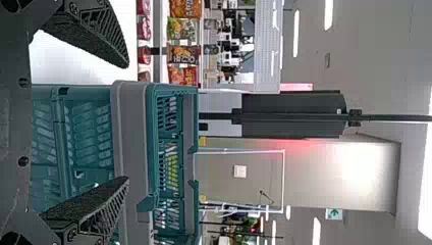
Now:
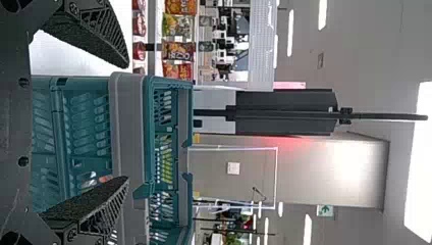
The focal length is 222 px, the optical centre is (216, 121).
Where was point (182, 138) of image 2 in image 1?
[188, 144]
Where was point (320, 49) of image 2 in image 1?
[326, 50]
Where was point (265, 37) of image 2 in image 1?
[270, 39]
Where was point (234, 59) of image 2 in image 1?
[240, 61]
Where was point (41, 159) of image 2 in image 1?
[43, 170]
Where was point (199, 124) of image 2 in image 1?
[205, 127]
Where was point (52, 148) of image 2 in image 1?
[54, 159]
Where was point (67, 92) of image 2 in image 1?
[69, 102]
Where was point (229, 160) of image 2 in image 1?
[236, 164]
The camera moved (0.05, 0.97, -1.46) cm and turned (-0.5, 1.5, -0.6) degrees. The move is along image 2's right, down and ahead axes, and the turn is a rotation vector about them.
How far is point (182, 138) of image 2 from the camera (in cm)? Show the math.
Match in image 1: (188, 144)
Lens distortion: small
With the camera's turn undone = (188, 144) rotated by (0.5, -1.5, 0.6) degrees = (182, 142)
Parallax in y = 142 - 138 = 4 px, too small to triangulate
Estimated depth ≈ 61.2 cm
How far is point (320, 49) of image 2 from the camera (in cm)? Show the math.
Match in image 1: (326, 50)
Lens distortion: small
With the camera's turn undone = (326, 50) rotated by (0.5, -1.5, 0.6) degrees = (320, 50)
Parallax in y = 50 - 49 = 1 px, too small to triangulate
Estimated depth ≈ 407.0 cm
